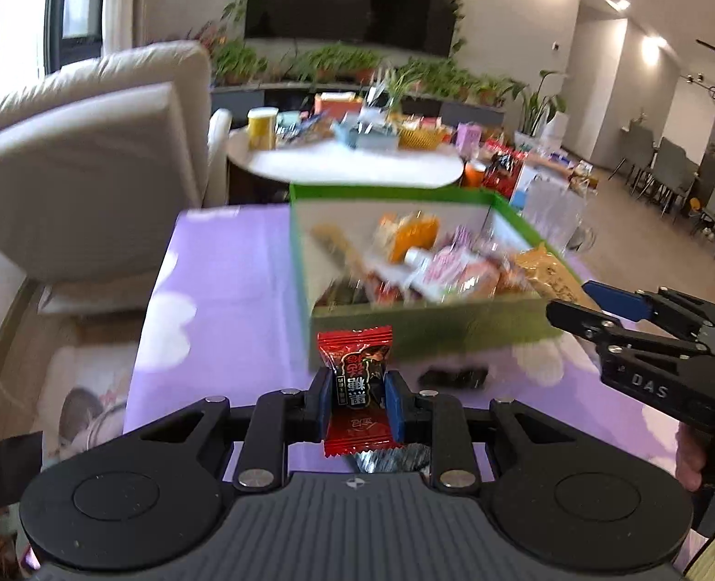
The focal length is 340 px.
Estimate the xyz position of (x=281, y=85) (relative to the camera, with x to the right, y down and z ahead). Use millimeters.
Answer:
(-506, -1384, 1994)

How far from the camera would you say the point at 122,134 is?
1.248 ft

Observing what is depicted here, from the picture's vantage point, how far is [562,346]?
32.1 cm

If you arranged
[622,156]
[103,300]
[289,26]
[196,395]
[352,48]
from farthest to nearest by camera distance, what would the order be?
[622,156], [352,48], [289,26], [103,300], [196,395]

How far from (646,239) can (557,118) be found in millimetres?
1362

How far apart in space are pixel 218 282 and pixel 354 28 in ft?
8.17

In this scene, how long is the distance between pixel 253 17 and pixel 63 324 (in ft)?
7.14

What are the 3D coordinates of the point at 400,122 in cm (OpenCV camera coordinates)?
(14.6, -57.2, 106.7)

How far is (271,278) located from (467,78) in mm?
2765

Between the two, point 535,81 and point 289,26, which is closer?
point 289,26

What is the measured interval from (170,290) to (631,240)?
2.93 meters

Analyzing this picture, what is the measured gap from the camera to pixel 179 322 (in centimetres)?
28.2

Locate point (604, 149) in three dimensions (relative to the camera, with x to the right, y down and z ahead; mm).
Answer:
(3131, -1807, 3269)

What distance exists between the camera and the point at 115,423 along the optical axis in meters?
0.64

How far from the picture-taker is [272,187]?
0.80 metres

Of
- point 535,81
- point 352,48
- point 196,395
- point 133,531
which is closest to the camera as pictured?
point 133,531

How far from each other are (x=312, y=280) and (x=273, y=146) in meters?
0.73

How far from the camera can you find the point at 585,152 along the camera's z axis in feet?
10.98

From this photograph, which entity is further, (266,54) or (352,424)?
(266,54)

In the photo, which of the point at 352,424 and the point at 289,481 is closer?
the point at 289,481

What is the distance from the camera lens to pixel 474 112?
8.097 ft

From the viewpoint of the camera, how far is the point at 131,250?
26.00 inches

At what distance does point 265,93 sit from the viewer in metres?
1.99
